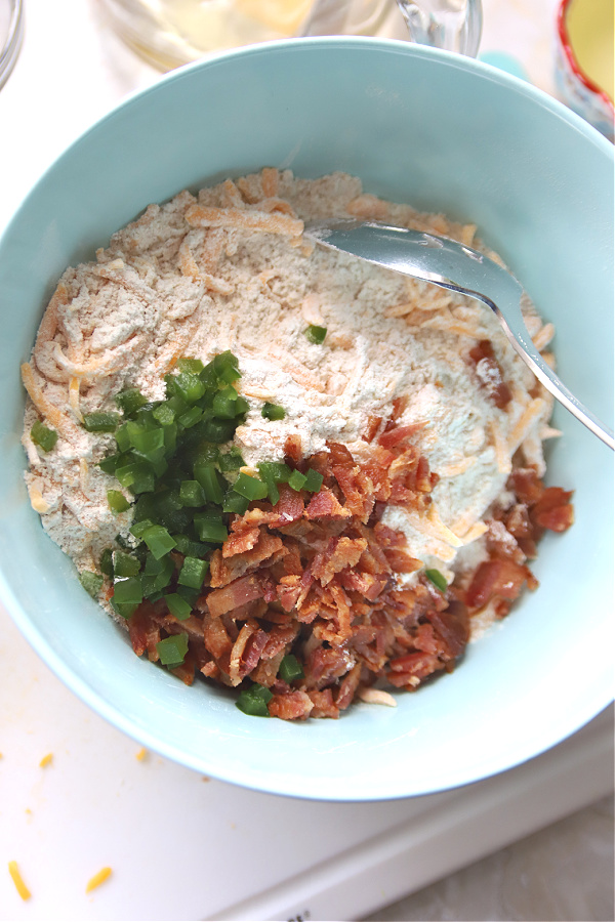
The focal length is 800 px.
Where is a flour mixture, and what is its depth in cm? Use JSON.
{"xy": [285, 447], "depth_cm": 26.9}
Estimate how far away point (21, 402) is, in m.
0.258
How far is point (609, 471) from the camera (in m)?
0.296
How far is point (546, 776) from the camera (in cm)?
32.2
